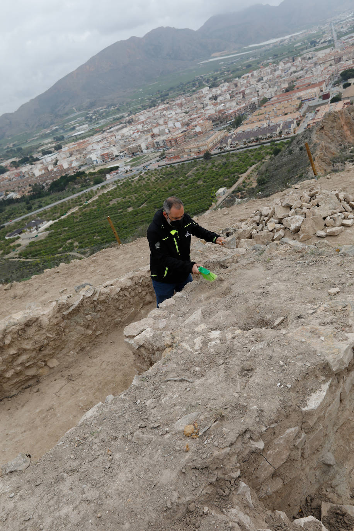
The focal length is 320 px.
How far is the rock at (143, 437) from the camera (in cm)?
297.7
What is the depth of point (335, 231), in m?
7.08
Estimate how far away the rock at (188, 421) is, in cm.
294.3
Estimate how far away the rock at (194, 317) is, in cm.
450.8
